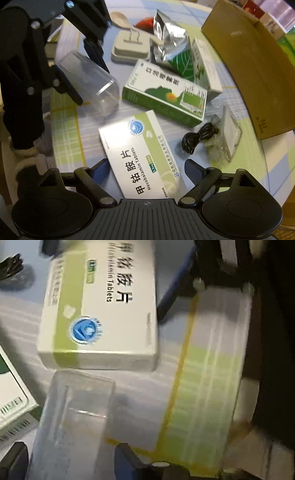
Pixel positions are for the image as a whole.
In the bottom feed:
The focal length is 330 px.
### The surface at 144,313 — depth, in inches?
7.6

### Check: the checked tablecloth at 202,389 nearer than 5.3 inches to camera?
nope

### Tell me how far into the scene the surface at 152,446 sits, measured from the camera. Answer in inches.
7.1

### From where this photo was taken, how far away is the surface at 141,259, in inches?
8.1

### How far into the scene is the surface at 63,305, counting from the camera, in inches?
7.5

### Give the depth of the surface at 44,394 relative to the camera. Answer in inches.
7.4

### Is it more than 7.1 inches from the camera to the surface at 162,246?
yep

